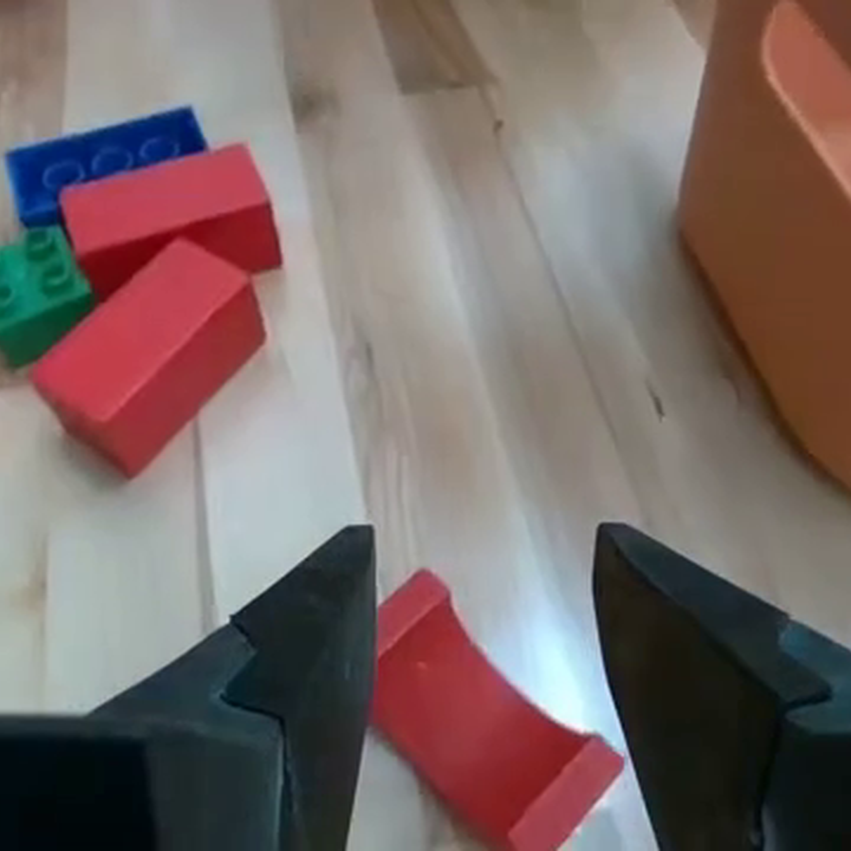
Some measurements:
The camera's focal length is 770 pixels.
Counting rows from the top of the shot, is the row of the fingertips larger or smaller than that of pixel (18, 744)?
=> smaller
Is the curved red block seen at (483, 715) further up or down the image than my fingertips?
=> down
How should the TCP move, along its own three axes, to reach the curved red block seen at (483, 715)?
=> right: 0.8 centimeters, down: 7.0 centimeters, forward: 4.9 centimeters
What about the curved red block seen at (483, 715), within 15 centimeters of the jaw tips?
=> yes
